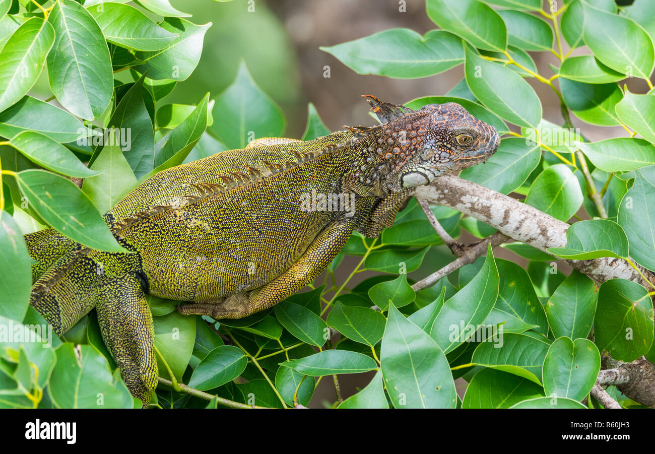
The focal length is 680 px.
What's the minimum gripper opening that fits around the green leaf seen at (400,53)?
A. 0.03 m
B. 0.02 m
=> A. 0.03 m
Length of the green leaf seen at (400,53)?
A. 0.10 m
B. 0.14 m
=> A. 0.10 m
